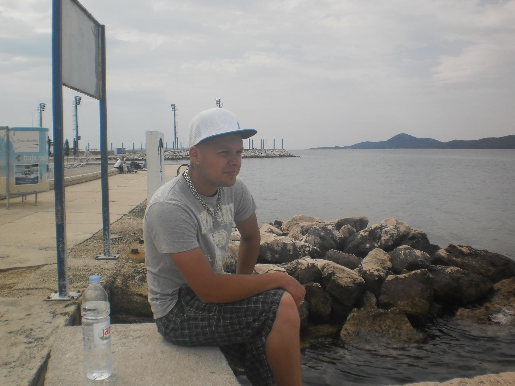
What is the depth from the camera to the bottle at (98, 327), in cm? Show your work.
Edge pixels: (93, 275), (98, 380)
Physical size parallel to the image plane ≈ 29.7 cm
Apparent size = √((98 − 93)² + (380 − 275)²) = 105 px
Focal length ≈ 540 px
Distance from the camera = focal length × physical size ÷ apparent size = 540 × 29.7 ÷ 105 = 152.7 cm
